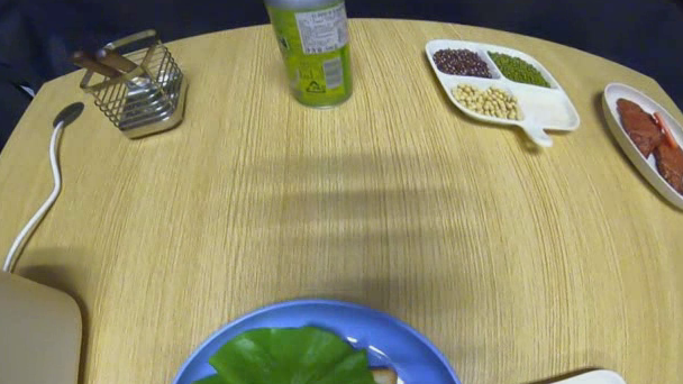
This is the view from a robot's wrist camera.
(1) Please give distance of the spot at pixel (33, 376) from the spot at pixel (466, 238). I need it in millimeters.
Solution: About 359 millimeters apart.
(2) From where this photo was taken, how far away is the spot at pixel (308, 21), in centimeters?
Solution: The depth is 27.1 centimeters.
